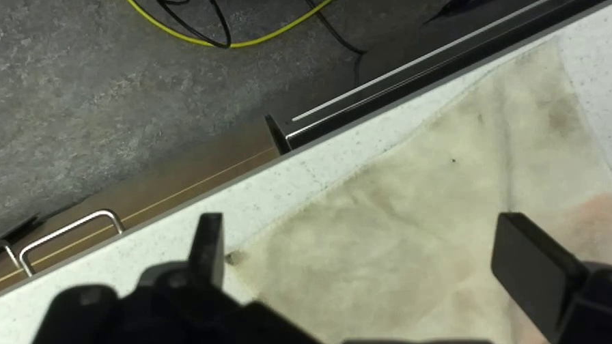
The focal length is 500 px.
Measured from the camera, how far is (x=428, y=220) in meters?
0.396

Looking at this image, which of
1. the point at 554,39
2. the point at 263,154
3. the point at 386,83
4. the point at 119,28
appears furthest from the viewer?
the point at 119,28

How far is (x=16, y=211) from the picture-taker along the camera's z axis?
1.284 meters

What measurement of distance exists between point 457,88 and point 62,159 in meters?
1.162

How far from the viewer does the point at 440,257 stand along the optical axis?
1.317 ft

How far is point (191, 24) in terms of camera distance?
1.219m

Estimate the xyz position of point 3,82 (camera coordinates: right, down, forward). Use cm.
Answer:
(-77.7, -23.0, 121.9)

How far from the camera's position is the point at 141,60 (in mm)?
1233

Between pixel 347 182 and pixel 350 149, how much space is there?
2.6cm

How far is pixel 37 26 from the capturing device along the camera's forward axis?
1198 millimetres

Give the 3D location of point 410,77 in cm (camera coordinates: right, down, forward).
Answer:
(8.9, -8.2, 44.0)

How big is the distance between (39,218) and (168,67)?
0.538 m

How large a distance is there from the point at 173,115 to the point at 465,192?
3.284 feet

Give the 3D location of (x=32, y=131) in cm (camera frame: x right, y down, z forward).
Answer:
(-71.5, -10.6, 124.8)

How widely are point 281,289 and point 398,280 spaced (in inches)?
3.63

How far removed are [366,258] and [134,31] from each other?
1.038 meters

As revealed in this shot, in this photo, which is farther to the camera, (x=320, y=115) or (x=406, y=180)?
(x=320, y=115)

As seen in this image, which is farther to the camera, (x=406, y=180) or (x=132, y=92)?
(x=132, y=92)

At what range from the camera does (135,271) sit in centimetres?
38.4

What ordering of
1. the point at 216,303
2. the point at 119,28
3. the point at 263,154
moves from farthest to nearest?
the point at 119,28 > the point at 263,154 > the point at 216,303

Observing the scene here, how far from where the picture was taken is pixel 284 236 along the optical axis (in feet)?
1.274

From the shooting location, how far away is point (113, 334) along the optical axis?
0.332ft

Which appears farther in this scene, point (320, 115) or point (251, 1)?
point (251, 1)
